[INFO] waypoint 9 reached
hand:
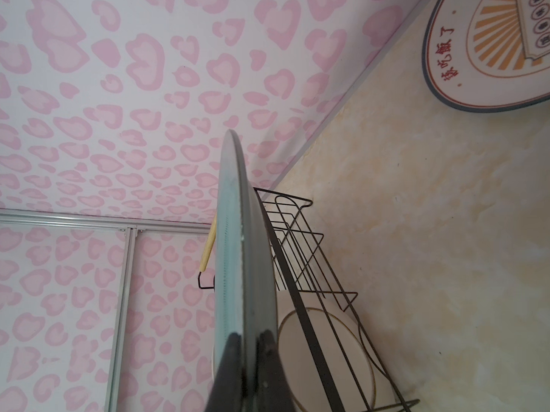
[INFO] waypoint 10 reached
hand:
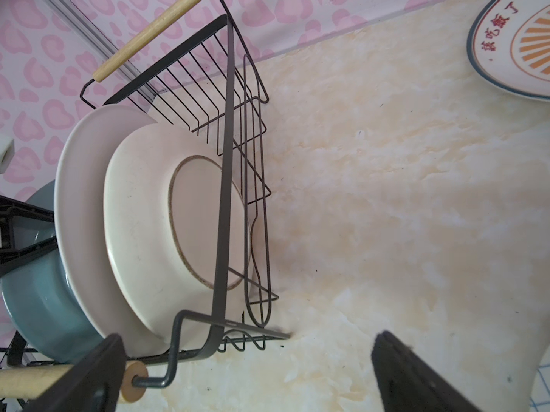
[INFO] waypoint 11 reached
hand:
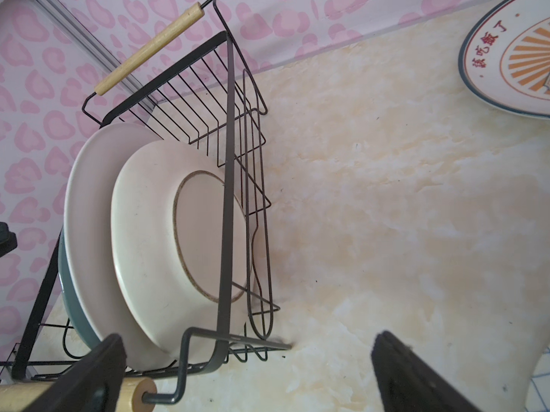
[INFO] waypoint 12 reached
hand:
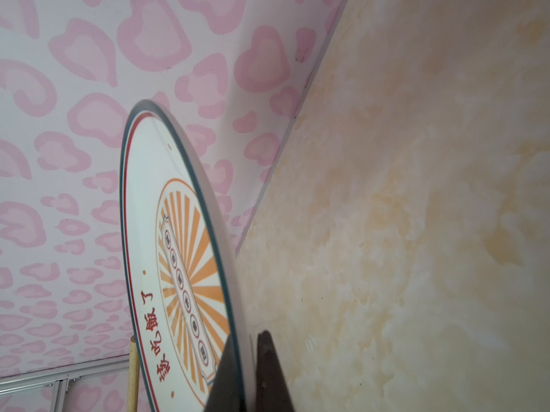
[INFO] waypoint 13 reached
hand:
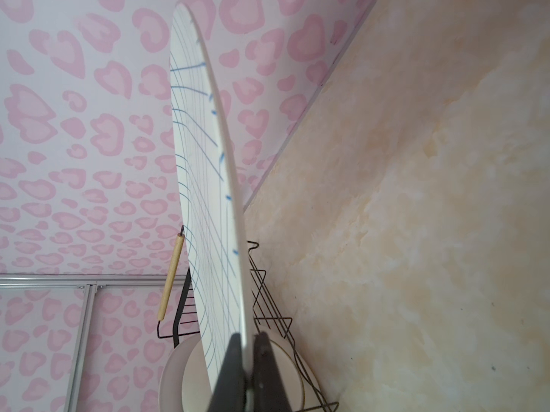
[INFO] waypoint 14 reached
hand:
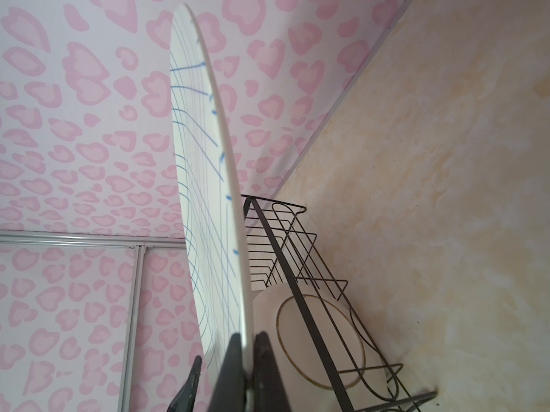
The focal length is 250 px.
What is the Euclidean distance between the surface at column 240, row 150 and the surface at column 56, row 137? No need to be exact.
43 cm

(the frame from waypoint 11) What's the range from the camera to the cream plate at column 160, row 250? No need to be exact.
19 cm

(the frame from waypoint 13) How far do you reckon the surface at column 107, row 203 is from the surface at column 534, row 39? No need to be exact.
79 cm

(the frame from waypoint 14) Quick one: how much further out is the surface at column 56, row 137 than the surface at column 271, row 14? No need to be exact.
10 cm

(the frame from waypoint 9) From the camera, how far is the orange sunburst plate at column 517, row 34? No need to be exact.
29 cm

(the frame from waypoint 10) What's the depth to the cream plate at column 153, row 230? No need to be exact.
19 cm

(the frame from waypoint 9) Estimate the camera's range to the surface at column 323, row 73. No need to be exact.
49 cm

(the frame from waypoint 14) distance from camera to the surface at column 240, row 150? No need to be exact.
67 cm

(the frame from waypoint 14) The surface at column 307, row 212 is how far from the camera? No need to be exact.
64 cm

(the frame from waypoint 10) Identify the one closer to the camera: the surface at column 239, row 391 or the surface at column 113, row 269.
The surface at column 113, row 269

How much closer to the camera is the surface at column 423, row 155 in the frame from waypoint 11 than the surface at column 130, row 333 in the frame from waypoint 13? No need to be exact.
50 cm

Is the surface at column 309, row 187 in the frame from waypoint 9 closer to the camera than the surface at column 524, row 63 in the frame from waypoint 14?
Nope

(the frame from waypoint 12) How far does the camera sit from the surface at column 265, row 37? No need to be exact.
30 cm

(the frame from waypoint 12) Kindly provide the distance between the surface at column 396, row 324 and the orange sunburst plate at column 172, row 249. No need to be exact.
19 cm

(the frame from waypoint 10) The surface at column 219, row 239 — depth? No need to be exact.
19 cm

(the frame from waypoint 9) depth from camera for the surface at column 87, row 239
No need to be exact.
79 cm

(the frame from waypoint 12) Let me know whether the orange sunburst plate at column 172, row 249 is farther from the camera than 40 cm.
Nope

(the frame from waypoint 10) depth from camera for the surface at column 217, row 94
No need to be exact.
59 cm

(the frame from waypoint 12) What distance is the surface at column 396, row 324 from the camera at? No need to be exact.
22 cm

